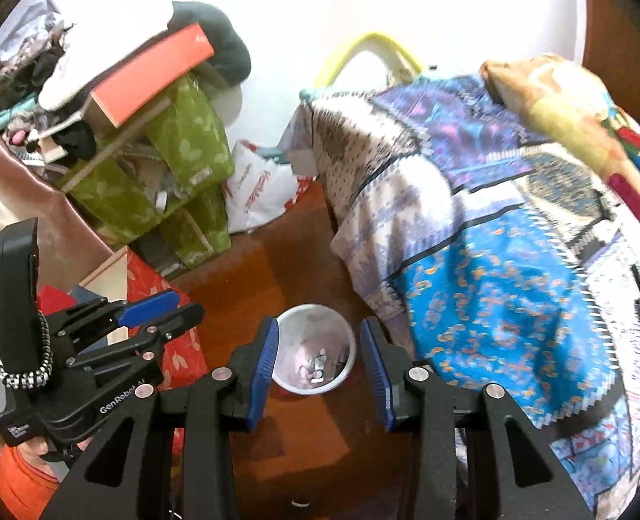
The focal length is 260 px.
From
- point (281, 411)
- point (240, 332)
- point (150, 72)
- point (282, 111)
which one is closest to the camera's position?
point (150, 72)

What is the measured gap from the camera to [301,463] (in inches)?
20.25

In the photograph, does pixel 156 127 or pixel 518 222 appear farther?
pixel 156 127

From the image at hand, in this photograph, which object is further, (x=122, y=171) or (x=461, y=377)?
(x=122, y=171)

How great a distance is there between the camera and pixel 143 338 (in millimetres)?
126

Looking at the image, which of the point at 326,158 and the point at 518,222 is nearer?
the point at 518,222

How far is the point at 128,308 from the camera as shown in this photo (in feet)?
0.51

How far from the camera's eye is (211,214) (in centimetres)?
79.7

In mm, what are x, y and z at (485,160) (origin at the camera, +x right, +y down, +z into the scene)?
(232, -139, 294)

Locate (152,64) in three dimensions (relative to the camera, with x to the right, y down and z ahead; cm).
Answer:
(-30.2, -35.5, 30.1)

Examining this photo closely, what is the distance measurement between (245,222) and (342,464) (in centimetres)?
81.9

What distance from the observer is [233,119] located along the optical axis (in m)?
0.89

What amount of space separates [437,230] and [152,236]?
824 mm

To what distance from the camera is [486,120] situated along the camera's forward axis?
32.5 centimetres

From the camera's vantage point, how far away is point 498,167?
0.944 ft

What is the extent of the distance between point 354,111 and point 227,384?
0.41 m

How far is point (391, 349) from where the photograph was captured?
94 millimetres

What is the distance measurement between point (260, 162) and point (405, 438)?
2.935ft

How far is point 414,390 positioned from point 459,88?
594 millimetres

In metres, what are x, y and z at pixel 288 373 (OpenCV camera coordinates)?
(-0.073, 0.266, 0.569)

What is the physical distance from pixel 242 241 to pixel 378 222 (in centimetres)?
70.5

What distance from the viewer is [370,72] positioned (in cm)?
91.6

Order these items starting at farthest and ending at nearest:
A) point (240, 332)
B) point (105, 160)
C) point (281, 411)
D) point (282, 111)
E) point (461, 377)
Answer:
1. point (282, 111)
2. point (240, 332)
3. point (281, 411)
4. point (105, 160)
5. point (461, 377)
